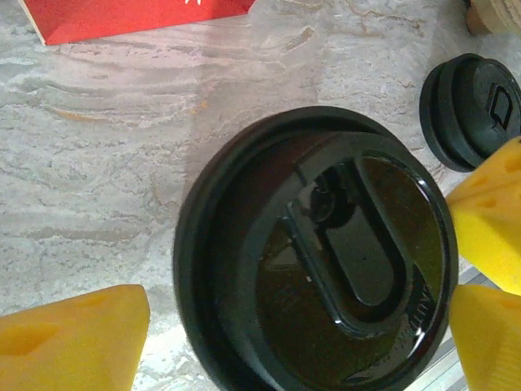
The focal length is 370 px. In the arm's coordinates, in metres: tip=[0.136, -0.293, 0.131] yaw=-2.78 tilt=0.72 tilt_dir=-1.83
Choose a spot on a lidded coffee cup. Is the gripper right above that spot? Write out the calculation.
Lidded coffee cup: pixel (317, 251)
Where the gripper would land: (292, 302)
Error right in the picture ~ 0.005 m
Error up in the picture ~ 0.013 m
Picture right, in the arm's axes = (cos(yaw), sin(yaw)) = (cos(-2.78), sin(-2.78)) = (-0.935, -0.354)
Picture up, in the arm's axes = (-sin(yaw), cos(yaw)) = (0.354, -0.935)
Move = error right * picture right + error up * picture up = 0.005 * (-0.935, -0.354) + 0.013 * (0.354, -0.935) = (0.000, -0.014) m
Target = tip + move = (0.136, -0.293) + (0.000, -0.014) = (0.136, -0.307) m
Length of the move = sqrt(0.000**2 + (-0.014)**2) = 0.014 m
Lined up (within 0.02 m)? 0.014 < 0.02, so yes
